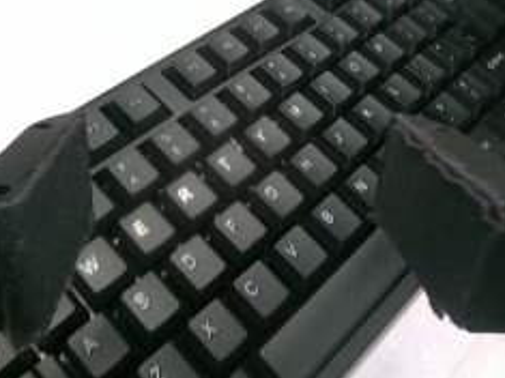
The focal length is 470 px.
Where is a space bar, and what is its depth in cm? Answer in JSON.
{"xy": [299, 349], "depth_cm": 13.8}
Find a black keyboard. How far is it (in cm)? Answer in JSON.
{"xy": [243, 284], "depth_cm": 14.4}
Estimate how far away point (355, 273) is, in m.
0.152
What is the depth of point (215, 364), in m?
0.132
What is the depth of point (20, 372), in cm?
12.8
